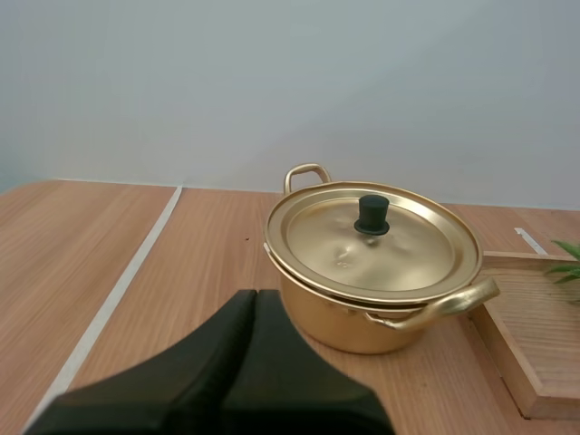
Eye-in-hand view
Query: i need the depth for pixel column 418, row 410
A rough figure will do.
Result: 0.24m.
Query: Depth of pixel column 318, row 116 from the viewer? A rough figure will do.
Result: 0.44m.
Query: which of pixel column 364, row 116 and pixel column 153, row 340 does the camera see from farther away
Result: Pixel column 364, row 116.
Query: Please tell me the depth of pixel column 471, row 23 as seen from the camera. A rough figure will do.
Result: 0.38m.
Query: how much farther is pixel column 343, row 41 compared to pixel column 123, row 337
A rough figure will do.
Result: 0.12m.
